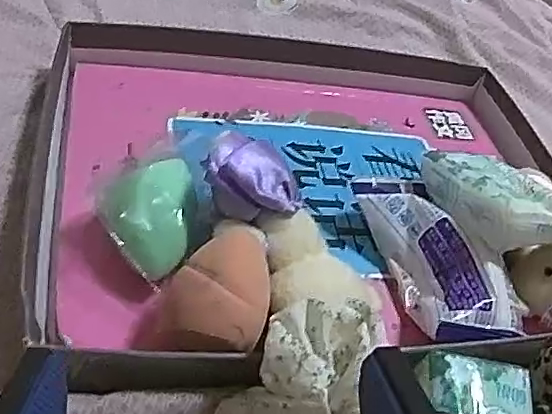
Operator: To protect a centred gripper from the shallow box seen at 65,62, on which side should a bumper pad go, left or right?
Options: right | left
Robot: left
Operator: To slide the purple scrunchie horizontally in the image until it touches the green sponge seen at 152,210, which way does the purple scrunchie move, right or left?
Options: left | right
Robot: left
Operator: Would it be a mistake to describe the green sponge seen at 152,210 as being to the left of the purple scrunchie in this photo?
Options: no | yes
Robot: no
